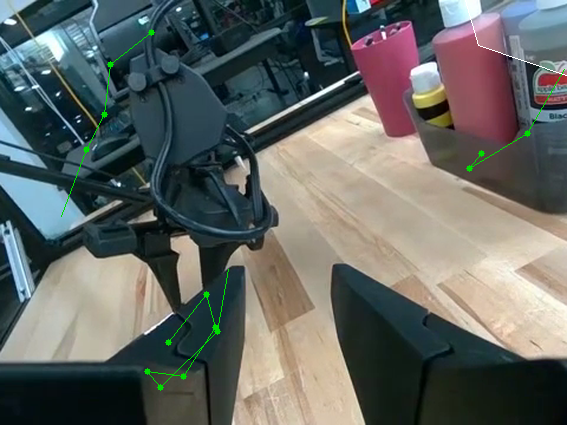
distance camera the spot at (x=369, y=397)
From the look of it, the spot at (x=369, y=397) is 8.1 centimetres from the camera.

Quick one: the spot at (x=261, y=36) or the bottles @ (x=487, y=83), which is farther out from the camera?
Depth comparison of the bottles @ (x=487, y=83) and the spot at (x=261, y=36): the farther is the spot at (x=261, y=36).

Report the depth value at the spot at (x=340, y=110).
The depth of the spot at (x=340, y=110) is 73.7 centimetres.

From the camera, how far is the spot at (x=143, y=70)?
Seen from the camera, the spot at (x=143, y=70) lies at a depth of 26.2 centimetres.

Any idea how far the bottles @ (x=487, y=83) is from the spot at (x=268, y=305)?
A string stretched from the bottles @ (x=487, y=83) to the spot at (x=268, y=305) would measure 26.3 centimetres.

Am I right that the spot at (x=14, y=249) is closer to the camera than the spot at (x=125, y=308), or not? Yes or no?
No

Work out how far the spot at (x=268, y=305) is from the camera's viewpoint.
The spot at (x=268, y=305) lies at roughly 35.6 centimetres from the camera.

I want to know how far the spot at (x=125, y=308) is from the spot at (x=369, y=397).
From the spot at (x=125, y=308) to the spot at (x=369, y=397) it is 43.9 centimetres.

